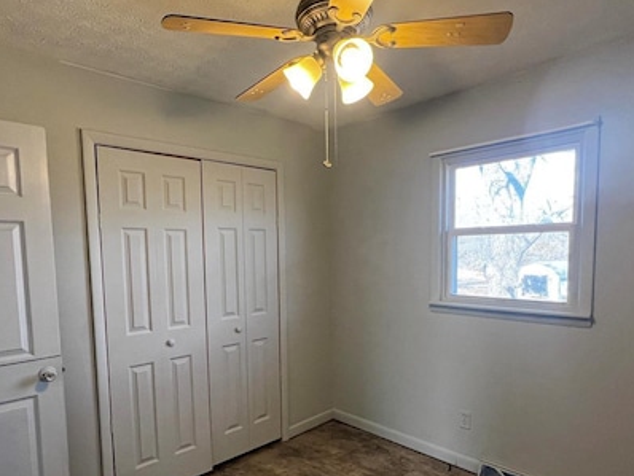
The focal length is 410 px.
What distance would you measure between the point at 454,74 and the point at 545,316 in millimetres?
1441

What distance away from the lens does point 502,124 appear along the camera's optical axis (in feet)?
8.12

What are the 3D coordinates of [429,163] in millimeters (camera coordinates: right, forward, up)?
(744, 2802, 471)

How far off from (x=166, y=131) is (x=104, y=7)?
2.70 ft

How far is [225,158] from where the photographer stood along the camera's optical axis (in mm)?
2747

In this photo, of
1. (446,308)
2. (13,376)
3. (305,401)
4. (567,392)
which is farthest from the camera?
(305,401)

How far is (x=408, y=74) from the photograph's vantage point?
241cm

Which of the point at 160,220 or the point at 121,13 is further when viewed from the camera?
the point at 160,220

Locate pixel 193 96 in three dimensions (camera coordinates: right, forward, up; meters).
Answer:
(-0.76, 2.63, 0.85)

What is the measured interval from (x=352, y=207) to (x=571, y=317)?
65.6 inches

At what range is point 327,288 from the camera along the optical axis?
11.1 feet

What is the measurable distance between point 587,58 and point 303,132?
5.97 feet

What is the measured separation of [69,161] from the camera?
2123mm

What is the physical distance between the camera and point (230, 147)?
279 centimetres

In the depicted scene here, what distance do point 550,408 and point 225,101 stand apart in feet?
8.81

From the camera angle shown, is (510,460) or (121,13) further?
(510,460)

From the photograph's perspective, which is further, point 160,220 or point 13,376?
point 160,220

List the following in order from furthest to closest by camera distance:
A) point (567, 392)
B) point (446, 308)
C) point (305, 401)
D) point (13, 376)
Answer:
point (305, 401), point (446, 308), point (567, 392), point (13, 376)

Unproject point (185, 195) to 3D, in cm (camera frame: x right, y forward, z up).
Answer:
(-80, 254, 24)

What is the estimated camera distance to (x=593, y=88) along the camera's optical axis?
2.16 meters

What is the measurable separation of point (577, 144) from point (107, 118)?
2480 millimetres

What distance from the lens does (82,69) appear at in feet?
7.23

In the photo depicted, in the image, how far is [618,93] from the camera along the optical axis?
209 centimetres
